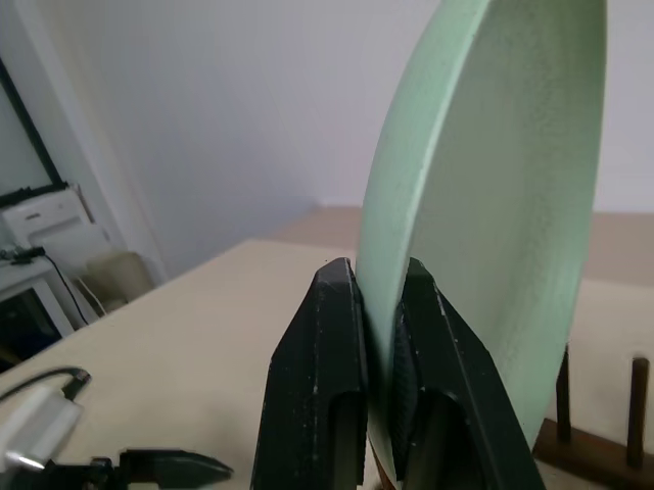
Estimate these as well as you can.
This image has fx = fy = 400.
(1) Checking: how far is the point at (460, 36) from my camera right now?
Solution: roughly 0.065 metres
(2) The point at (351, 466): more than 0.04 metres from the lens or not?
Solution: yep
(3) Estimate the real-world distance between the point at (359, 313) and the point at (460, 36).
Solution: roughly 0.048 metres
(4) Estimate the distance from the camera to the point at (295, 336).
Solution: roughly 0.066 metres
(5) Tell me how far into the scene the point at (589, 165) sits, measured from the camera.
Solution: roughly 0.185 metres
(6) Estimate depth: the point at (380, 200).
Solution: roughly 0.070 metres
